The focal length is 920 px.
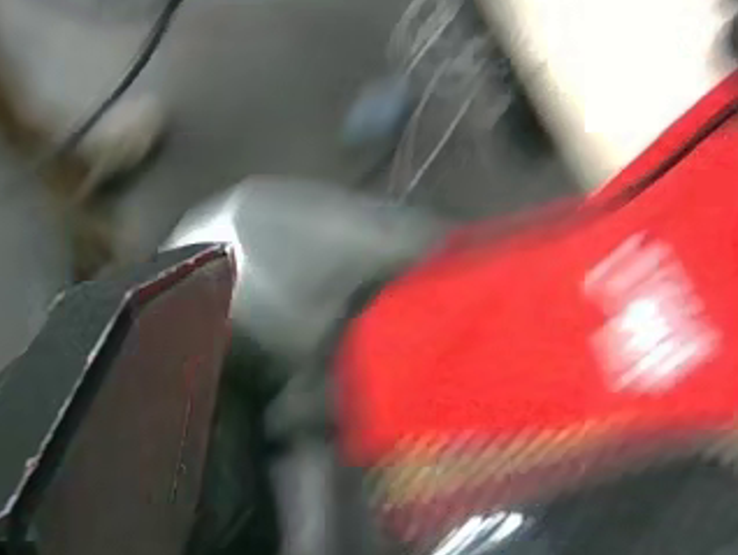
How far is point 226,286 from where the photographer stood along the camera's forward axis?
107 millimetres

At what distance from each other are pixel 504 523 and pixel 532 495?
1.0cm

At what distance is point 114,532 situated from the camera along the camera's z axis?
0.249 ft

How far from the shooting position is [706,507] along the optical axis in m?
0.227

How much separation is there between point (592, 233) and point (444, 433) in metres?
0.069

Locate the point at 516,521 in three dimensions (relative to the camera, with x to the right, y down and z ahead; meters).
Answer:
(0.038, 0.062, 0.242)

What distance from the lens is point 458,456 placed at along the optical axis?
0.821 ft

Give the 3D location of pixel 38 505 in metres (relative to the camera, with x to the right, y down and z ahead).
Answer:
(-0.022, 0.015, 0.064)

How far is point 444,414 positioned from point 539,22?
143mm

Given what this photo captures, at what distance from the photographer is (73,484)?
0.225 ft

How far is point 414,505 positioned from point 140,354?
18.1cm

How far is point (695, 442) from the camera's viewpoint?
232 mm

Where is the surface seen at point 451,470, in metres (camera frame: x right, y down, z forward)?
(0.022, 0.051, 0.250)

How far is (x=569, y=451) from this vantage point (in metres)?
0.241

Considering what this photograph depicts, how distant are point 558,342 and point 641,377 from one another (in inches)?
0.94

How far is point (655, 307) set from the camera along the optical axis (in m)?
0.243

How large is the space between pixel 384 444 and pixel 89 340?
18.7 cm

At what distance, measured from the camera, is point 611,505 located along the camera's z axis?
235 mm
